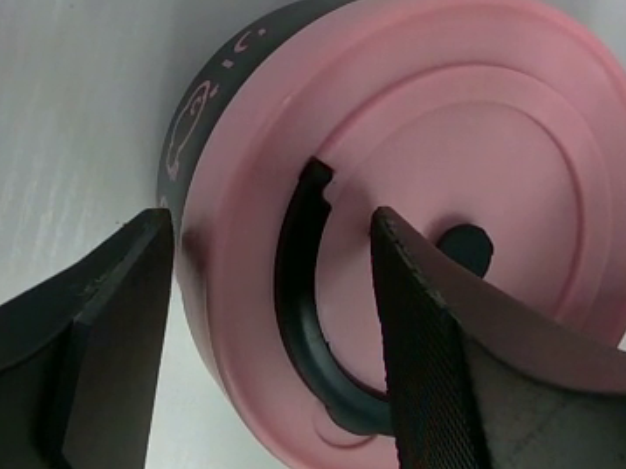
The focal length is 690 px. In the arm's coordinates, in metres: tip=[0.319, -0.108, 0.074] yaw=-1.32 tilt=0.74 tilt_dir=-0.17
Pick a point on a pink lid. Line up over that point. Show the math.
Pink lid: at (452, 109)
Going straight down, the gripper lands at: (265, 225)
Offset right in the picture ≈ 0.039 m
Offset up in the picture ≈ 0.025 m
Picture right, in the arm's axes = (cos(yaw), sin(yaw)) = (cos(-1.32), sin(-1.32)) = (0.248, -0.969)
Picture up, in the arm's axes = (-sin(yaw), cos(yaw)) = (0.969, 0.248)
Move = offset right · picture right + offset up · picture up = 0.039 · (0.248, -0.969) + 0.025 · (0.969, 0.248) = (0.034, -0.032) m
Target = tip + move = (0.319, -0.108) + (0.034, -0.032) = (0.353, -0.140) m
Length of the move = √(0.034² + (-0.032)²) = 0.047 m
Lined up to begin with (within 0.02 m)? 0.047 ≥ 0.02, so no
